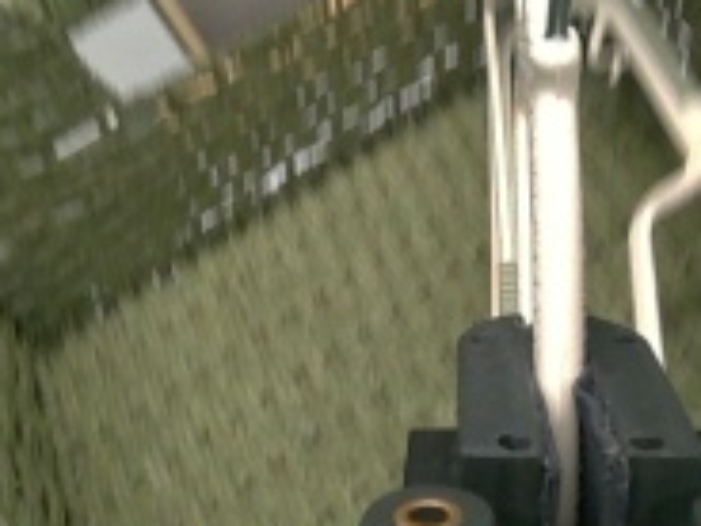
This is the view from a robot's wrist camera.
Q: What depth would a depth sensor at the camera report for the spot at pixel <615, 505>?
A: About 0.075m.
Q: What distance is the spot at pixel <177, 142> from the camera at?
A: About 0.316m.
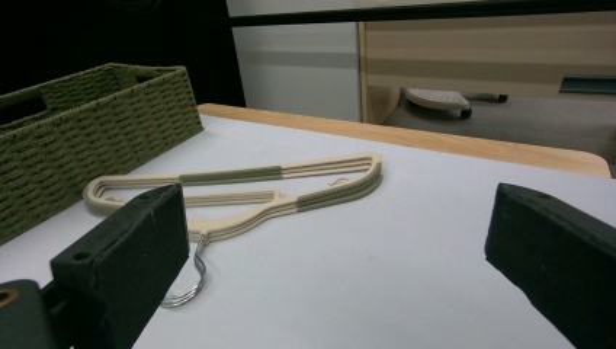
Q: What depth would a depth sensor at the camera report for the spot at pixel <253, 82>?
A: About 1.897m.
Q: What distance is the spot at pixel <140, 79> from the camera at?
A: About 0.651m.
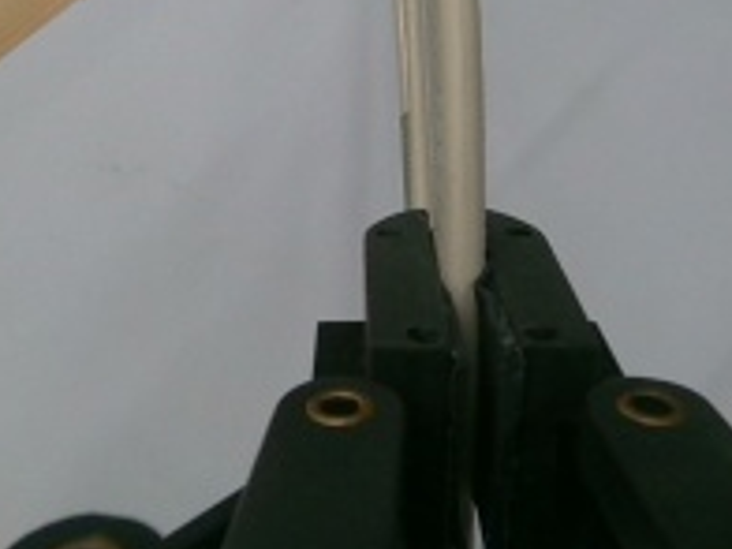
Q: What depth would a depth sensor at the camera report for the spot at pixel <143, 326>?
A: About 0.252m.
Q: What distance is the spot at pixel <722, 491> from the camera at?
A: About 0.063m.
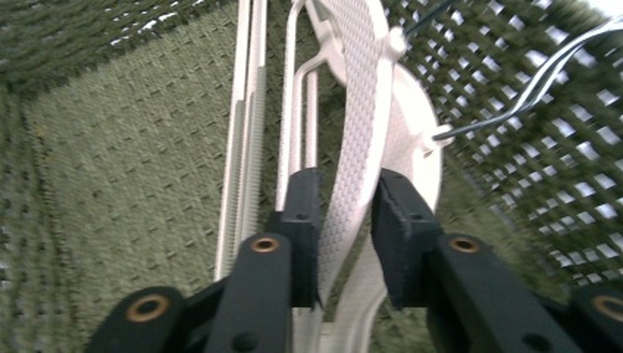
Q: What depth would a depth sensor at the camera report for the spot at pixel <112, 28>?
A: About 0.250m.
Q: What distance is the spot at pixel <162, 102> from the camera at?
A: About 0.243m.
